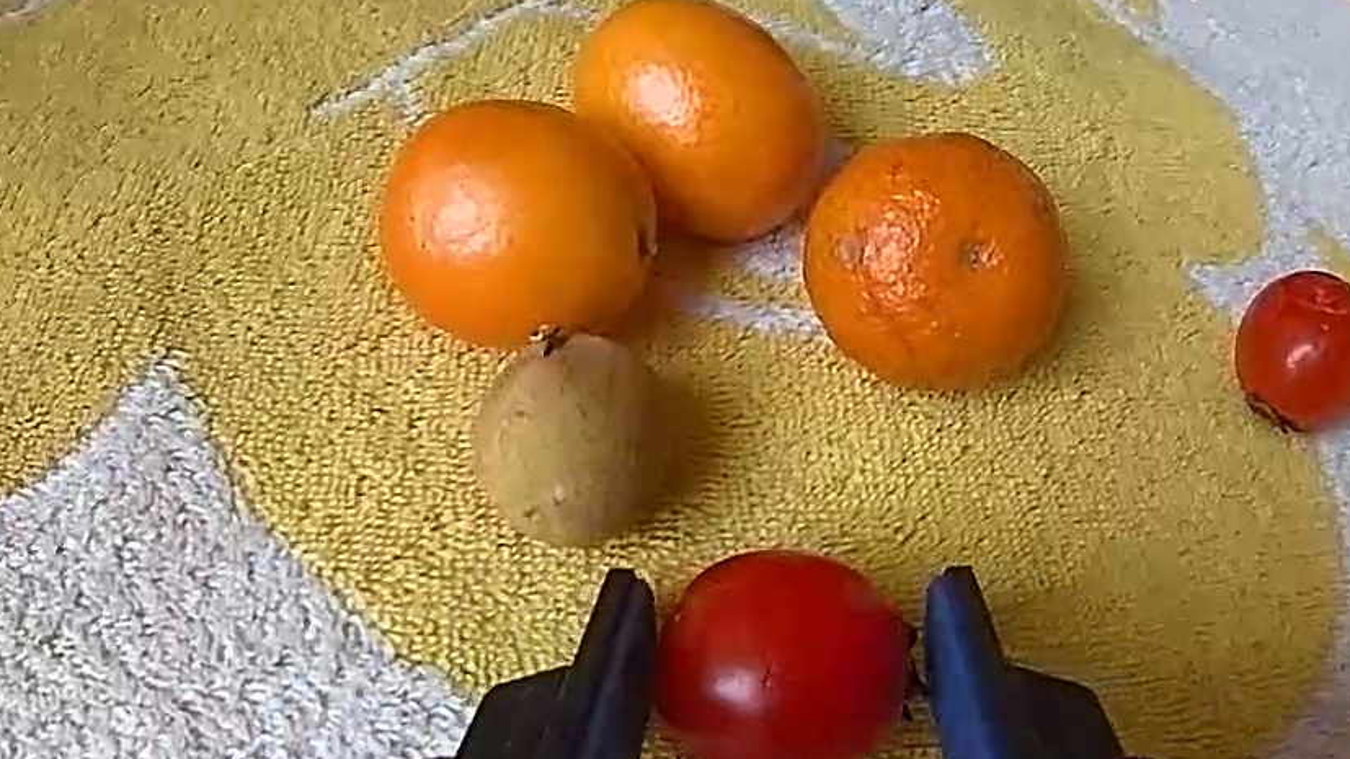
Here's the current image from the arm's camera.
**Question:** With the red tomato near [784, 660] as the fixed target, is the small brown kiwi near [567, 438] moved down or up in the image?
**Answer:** down

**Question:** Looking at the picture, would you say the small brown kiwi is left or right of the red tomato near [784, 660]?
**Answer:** left

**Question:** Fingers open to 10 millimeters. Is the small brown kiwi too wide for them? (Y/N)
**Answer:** Y

